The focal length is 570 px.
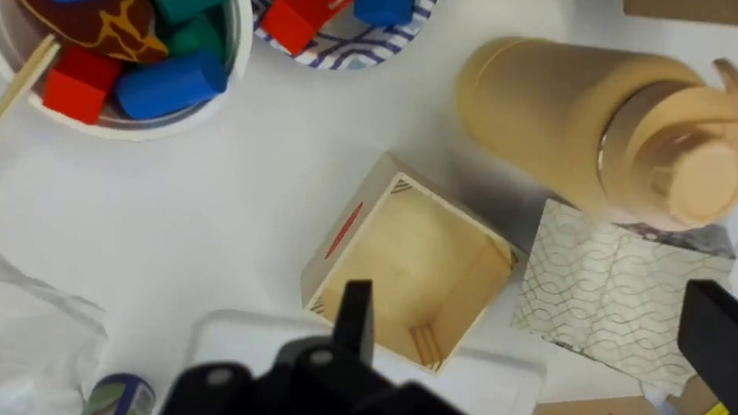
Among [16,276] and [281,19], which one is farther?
[16,276]

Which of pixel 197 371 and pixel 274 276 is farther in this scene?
pixel 274 276

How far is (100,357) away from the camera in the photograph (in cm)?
48.8

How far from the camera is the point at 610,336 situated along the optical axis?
436 mm

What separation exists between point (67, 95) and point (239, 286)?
0.20 metres

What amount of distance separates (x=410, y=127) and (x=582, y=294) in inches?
7.54

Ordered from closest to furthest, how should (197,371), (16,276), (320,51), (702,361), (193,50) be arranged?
(197,371), (702,361), (193,50), (320,51), (16,276)

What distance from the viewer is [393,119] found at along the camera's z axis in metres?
0.46

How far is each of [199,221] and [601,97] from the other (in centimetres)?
31.3

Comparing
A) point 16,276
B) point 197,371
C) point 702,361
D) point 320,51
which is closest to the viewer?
point 197,371

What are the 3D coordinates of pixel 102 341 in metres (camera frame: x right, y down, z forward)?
(-0.218, 0.111, 0.484)

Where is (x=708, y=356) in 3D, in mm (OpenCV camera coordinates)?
(85, 37, 135)

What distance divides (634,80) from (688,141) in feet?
0.18

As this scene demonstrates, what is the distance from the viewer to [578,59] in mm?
339

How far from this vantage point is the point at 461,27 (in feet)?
1.45

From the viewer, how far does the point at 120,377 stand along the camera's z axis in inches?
19.30

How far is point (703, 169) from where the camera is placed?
0.825 feet

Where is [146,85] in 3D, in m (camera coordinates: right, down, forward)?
(-0.132, -0.073, 0.359)

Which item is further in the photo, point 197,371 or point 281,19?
point 281,19

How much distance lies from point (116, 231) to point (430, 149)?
0.25 meters

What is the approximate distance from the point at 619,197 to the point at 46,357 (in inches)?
17.67

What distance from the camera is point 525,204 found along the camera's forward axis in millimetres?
501

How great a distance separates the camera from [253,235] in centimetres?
47.4
